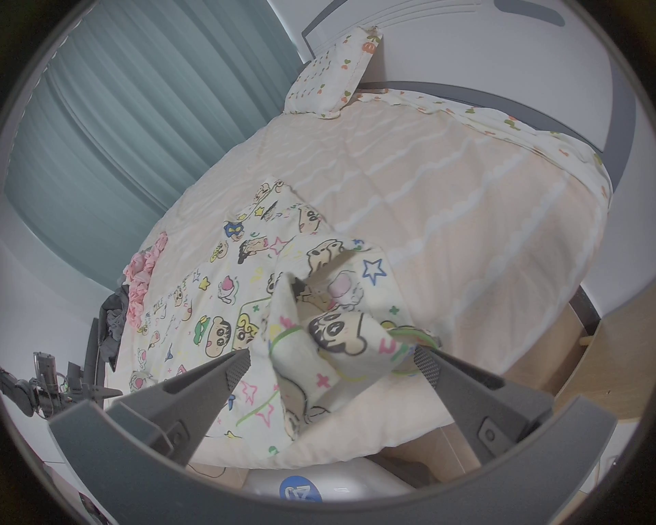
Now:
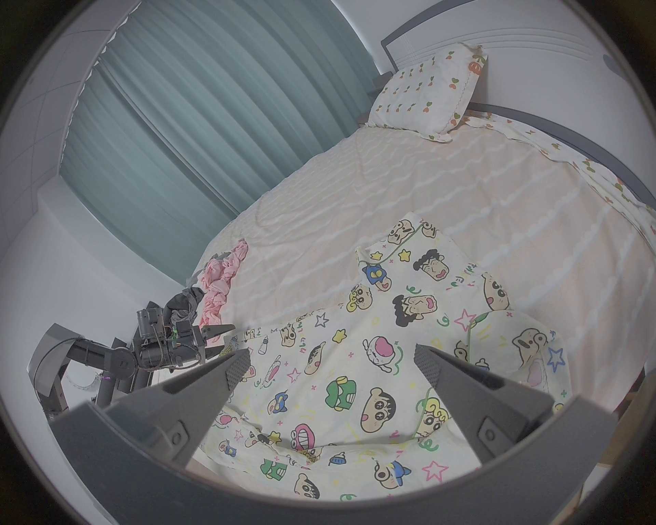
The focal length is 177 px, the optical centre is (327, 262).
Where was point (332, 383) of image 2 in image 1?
[197, 324]
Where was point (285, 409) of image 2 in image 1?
[171, 356]
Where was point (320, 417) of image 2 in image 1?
[190, 355]
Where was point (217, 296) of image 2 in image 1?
[140, 286]
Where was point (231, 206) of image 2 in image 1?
[159, 203]
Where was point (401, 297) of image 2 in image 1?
[244, 242]
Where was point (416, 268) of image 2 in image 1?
[262, 218]
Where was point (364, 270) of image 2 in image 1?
[225, 227]
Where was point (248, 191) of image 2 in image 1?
[175, 187]
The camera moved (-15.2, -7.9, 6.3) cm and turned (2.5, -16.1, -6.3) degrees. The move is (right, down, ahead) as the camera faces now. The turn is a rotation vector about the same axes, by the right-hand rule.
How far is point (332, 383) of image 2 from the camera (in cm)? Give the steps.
Same point in image 1: (197, 324)
Lens distortion: too large to triangulate
Estimated depth: about 21.6 cm
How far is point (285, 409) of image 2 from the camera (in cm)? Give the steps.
Same point in image 1: (171, 356)
Lens distortion: too large to triangulate
Estimated depth: about 21.9 cm
